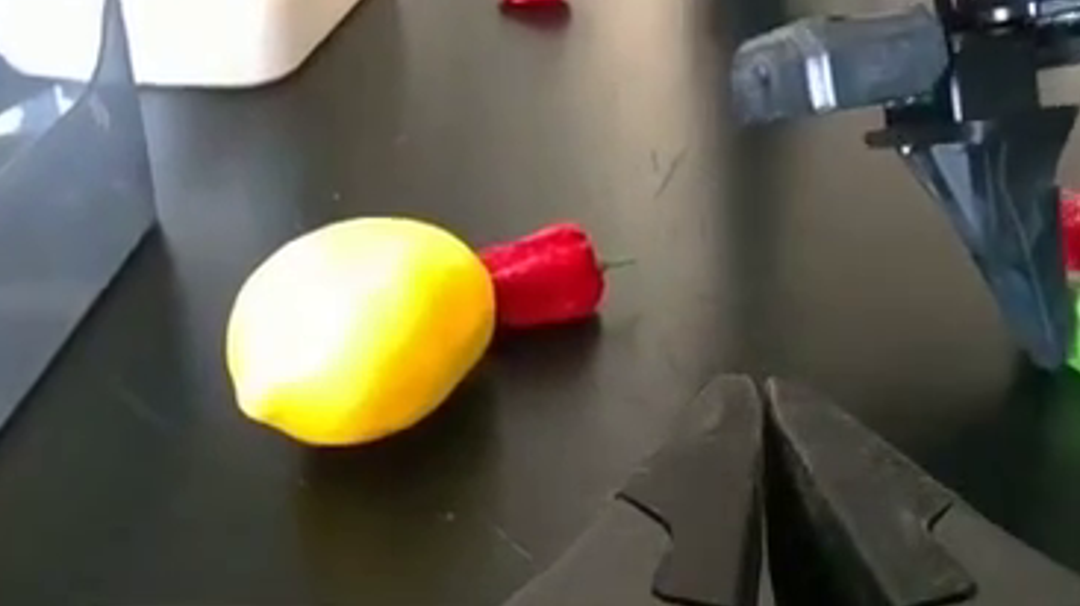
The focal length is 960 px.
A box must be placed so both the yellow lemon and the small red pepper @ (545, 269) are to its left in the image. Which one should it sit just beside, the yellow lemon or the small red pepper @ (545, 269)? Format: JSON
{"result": "the small red pepper"}
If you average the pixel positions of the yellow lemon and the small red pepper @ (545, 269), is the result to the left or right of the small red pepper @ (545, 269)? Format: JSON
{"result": "left"}
